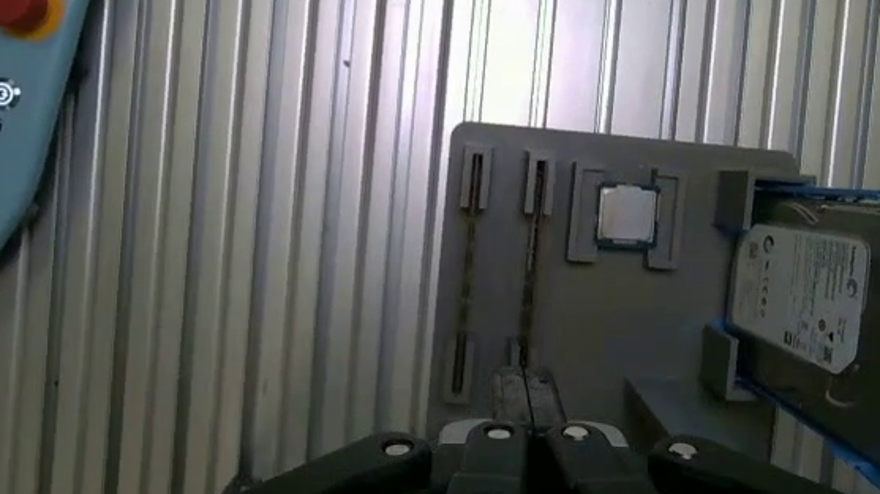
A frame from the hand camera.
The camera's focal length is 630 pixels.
Give me the width of the small square silver chip, please.
[1] 3.4 centimetres
[2] 5.2 centimetres
-> 1
At what distance from the camera does the ram appear?
[1] 22.7 centimetres
[2] 36.4 centimetres
-> 2
Which lies at the greater depth: the pale-blue teach pendant or the hard drive?
[1] the pale-blue teach pendant
[2] the hard drive
-> 1
